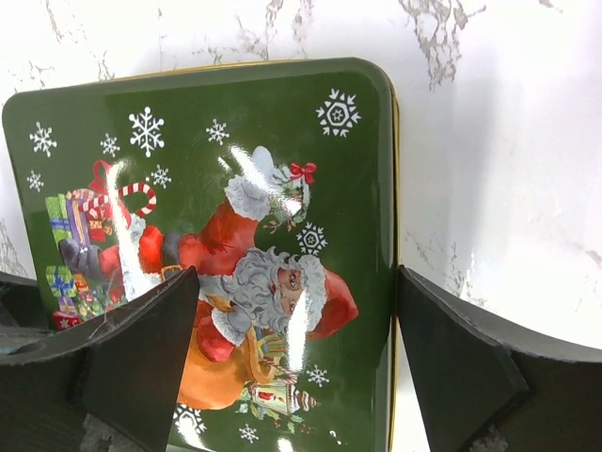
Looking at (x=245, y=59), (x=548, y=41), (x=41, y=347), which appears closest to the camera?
(x=41, y=347)

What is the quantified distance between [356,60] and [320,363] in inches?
4.34

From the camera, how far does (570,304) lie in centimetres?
16.9

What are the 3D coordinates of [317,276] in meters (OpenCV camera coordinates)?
(0.007, 0.018, 0.135)

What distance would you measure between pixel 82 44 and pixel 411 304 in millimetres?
242

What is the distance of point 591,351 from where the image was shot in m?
0.069

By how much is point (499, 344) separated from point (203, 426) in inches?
5.50

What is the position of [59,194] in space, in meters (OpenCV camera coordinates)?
(-0.107, -0.015, 0.163)

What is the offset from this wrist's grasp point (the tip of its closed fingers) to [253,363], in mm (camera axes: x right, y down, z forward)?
(-17, 35, 1)

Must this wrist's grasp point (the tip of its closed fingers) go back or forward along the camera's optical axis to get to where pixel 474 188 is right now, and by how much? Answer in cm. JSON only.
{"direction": "forward", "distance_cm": 2.4}

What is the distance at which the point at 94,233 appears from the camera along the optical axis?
16.2 centimetres

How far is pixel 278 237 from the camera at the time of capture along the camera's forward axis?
13.7cm

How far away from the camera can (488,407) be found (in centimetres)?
7.4

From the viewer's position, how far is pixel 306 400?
0.147m

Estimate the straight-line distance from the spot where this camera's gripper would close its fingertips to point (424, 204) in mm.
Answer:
78

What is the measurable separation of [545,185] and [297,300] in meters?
0.123

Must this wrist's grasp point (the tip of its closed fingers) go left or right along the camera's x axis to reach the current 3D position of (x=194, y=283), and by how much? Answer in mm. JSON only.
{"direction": "left", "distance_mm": 39}

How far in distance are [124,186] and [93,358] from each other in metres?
0.096

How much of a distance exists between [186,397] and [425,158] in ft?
0.513

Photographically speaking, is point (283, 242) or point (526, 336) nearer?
point (526, 336)

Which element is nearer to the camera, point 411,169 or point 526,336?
point 526,336

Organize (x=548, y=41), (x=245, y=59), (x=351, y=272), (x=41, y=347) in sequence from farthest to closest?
(x=245, y=59), (x=548, y=41), (x=351, y=272), (x=41, y=347)

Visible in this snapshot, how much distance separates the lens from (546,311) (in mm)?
172

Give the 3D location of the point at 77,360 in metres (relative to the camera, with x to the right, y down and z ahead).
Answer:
(-0.042, 0.025, 0.068)

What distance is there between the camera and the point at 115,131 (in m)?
0.149

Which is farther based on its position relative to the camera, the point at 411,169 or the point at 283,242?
the point at 411,169

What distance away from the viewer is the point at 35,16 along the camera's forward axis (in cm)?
23.1
